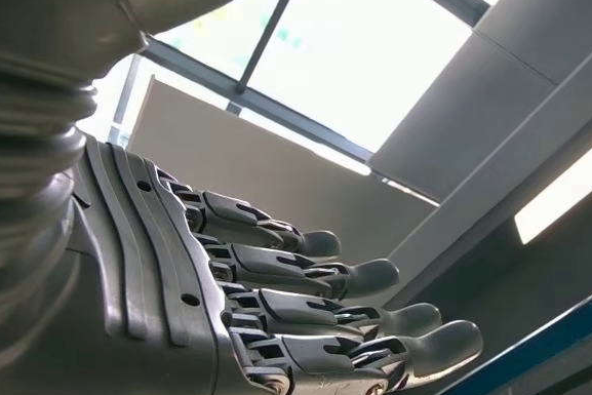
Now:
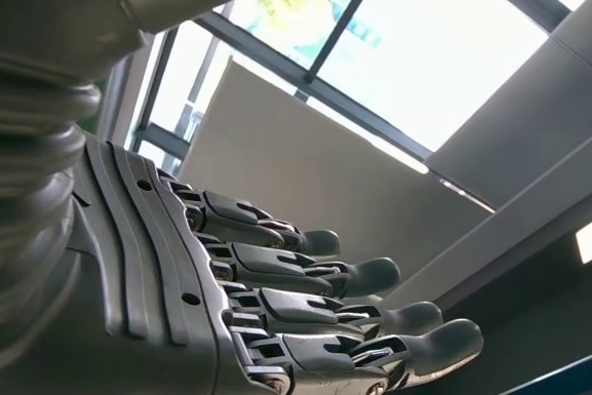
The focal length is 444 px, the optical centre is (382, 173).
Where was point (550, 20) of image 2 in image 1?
[472, 14]
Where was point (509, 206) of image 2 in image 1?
[452, 198]
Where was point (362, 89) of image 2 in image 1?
[297, 96]
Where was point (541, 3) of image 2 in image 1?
[463, 0]
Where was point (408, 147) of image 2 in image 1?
[349, 150]
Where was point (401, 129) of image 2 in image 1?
[341, 134]
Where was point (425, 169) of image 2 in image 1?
[367, 171]
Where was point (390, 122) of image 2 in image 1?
[329, 127]
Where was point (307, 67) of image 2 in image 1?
[237, 77]
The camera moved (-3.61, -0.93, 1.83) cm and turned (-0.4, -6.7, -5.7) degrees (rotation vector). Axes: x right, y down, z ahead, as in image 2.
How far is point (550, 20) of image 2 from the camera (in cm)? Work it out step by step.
Same point in image 1: (472, 14)
Lens distortion: small
With the camera's turn undone = (472, 14) rotated by (0.4, 6.7, 5.7) degrees = (544, 18)
Shift in x = 544 − 550 = -6 px, too small to triangulate
Estimated depth ≈ 269.9 cm
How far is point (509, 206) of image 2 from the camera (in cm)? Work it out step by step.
Same point in image 1: (452, 198)
Lens distortion: small
With the camera's turn undone = (452, 198) rotated by (0.4, 6.7, 5.7) degrees = (504, 205)
Shift in x = 504 − 509 = -5 px, too small to triangulate
Estimated depth ≈ 330.5 cm
